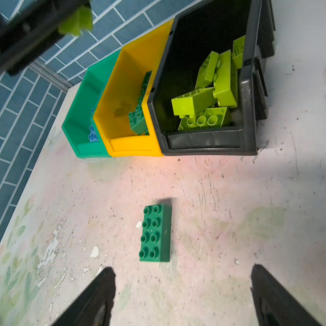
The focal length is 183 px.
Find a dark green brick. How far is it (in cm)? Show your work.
Location: (155, 233)
Opposite edges: (142, 232), (170, 233)
Apparent size = sqrt((170 - 142)**2 + (233 - 232)**2) = 28 px
Actual size ~ 3.6 cm
Depth = focal length * actual size / apparent size = 183 * 3.6 / 28 = 23.5 cm
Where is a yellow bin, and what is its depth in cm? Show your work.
Location: (132, 147)
Opposite edges: (126, 156), (135, 40)
Apparent size = sqrt((135 - 126)**2 + (156 - 40)**2) = 116 px
Actual size ~ 18.8 cm
Depth = focal length * actual size / apparent size = 183 * 18.8 / 116 = 29.7 cm
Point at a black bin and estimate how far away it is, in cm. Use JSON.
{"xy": [205, 141], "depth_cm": 20.8}
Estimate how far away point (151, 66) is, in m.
0.344
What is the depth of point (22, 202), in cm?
57.6
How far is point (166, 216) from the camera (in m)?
0.234
